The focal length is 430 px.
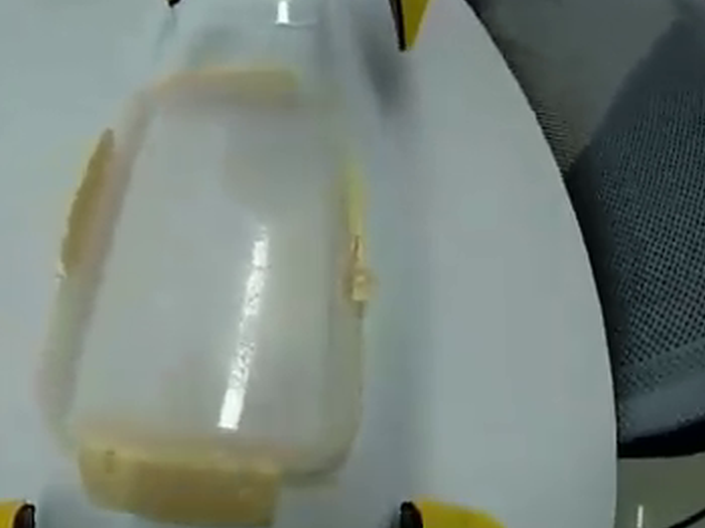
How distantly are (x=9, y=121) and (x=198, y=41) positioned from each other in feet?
0.414

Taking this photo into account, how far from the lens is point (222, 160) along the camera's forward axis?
0.182 metres

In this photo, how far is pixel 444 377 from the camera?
15.3 cm

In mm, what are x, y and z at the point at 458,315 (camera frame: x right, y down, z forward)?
(43, 19, 167)

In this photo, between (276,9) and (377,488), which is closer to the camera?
(377,488)

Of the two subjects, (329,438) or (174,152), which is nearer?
(329,438)

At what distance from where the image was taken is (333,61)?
236 mm

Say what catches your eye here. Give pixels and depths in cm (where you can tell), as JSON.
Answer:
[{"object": "container", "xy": [206, 295], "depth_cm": 14.9}, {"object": "grey chair", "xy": [689, 204]}]

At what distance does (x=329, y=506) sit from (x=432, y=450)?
0.041 meters

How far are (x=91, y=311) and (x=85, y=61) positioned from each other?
0.180 m

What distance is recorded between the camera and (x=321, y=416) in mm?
137

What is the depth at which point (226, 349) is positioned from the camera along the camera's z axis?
0.463 feet

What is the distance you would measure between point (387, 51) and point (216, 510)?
0.265 m

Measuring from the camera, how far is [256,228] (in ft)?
0.549

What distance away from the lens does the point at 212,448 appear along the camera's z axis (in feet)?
0.407

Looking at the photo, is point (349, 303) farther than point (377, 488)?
Yes

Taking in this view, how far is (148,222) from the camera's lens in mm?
160

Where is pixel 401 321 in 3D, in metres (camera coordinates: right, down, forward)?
(0.019, 0.021, 0.161)
